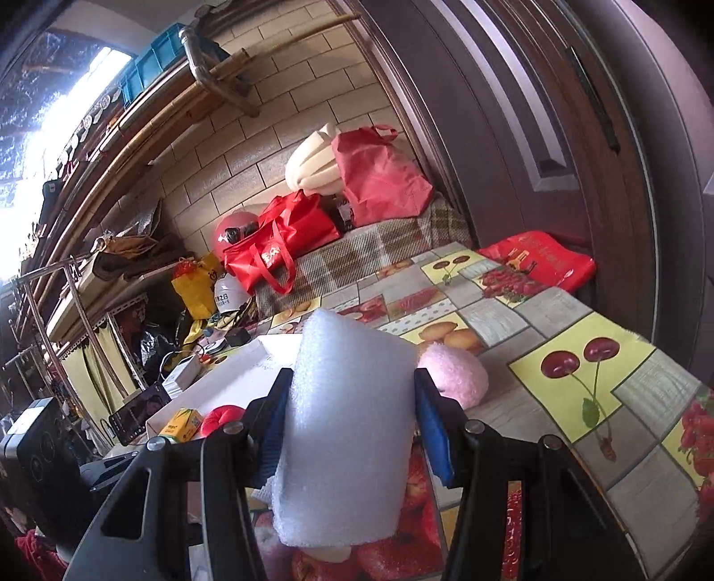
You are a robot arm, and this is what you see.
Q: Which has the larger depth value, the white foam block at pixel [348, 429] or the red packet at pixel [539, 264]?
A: the red packet
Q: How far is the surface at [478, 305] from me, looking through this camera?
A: roughly 36.7 cm
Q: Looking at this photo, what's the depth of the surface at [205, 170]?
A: roughly 110.1 cm
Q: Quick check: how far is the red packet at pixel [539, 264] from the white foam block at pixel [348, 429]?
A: roughly 68.8 cm
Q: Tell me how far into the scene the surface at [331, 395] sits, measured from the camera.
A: roughly 9.0 cm
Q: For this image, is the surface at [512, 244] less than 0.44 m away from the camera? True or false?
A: false
